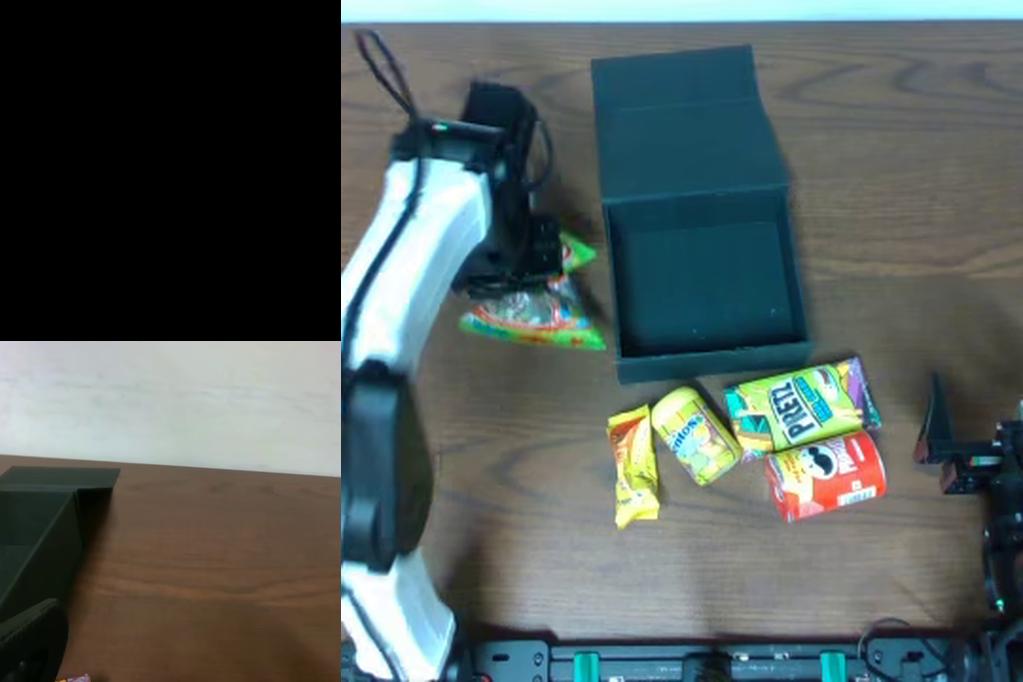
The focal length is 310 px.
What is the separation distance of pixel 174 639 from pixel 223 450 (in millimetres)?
406

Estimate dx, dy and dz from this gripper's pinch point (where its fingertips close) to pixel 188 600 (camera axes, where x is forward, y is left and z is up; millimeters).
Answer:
(226, -7, -58)

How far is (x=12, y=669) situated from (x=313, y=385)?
580 mm

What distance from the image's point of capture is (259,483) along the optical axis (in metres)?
0.55

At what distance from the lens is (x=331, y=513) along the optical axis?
463 millimetres

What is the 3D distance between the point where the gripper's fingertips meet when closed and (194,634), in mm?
206

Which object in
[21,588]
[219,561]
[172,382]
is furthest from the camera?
[172,382]

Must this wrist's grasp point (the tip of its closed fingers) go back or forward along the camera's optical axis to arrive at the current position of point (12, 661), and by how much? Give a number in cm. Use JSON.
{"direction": "back", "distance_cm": 1.8}

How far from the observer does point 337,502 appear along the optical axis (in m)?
0.49

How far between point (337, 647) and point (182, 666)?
0.469 feet

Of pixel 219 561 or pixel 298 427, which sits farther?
pixel 298 427

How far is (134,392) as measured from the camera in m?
0.57

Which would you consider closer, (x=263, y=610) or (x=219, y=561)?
(x=263, y=610)

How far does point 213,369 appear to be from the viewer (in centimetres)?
52.6

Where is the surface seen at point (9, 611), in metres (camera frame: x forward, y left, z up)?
(0.225, 0.109, -0.068)

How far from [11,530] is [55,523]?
117 millimetres

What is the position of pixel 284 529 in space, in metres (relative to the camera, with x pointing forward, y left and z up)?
(0.426, -0.165, -0.025)

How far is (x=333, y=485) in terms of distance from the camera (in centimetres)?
54.6

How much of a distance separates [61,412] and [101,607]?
431mm

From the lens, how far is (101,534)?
16.59 inches

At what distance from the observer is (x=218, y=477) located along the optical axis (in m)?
0.57

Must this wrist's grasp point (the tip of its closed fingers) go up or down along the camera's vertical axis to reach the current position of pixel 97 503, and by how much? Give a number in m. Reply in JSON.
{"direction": "up", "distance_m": 0.047}

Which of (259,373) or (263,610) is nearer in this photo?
(263,610)

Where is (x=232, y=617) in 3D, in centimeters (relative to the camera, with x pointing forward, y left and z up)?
(29.9, -6.2, -10.4)

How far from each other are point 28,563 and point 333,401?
535mm

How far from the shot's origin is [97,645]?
0.916 ft

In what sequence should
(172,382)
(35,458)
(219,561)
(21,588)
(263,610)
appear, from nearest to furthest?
(21,588)
(263,610)
(219,561)
(172,382)
(35,458)
